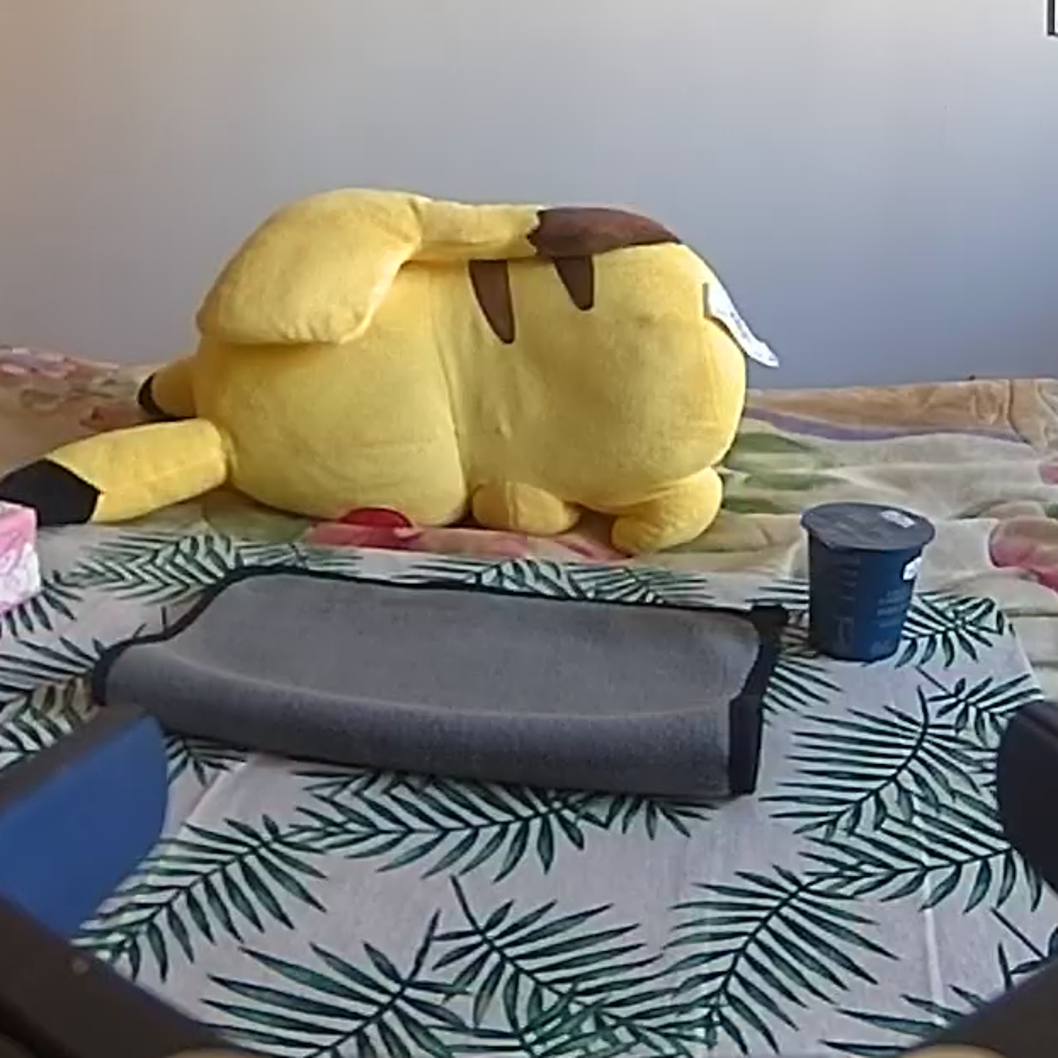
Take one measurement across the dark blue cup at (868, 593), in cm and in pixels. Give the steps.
Physical size ≈ 7.9 cm
Edge pixels: (868, 504), (868, 660)
Size in the image = 660 - 504 = 156 px
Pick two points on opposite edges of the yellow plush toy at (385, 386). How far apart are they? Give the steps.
Physical size ≈ 21.2 cm
Edge pixels: (380, 506), (395, 193)
Size in the image = sqrt((395 - 380)^2 + (506 - 193)^2) = 313 px
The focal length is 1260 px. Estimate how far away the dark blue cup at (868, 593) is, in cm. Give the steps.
Depth = focal length * physical size / size in the image = 1260 * 7.9 / 156 = 63.8 cm
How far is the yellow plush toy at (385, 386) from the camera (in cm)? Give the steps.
Depth = focal length * physical size / size in the image = 1260 * 21.2 / 313 = 85.3 cm
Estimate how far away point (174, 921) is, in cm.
39.3
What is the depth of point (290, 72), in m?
1.800
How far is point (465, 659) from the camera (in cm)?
58.7
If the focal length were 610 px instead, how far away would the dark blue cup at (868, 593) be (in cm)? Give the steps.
Depth = focal length * physical size / size in the image = 610 * 7.9 / 156 = 30.9 cm
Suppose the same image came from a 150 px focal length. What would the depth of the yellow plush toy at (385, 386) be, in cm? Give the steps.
Depth = focal length * physical size / size in the image = 150 * 21.2 / 313 = 10.2 cm
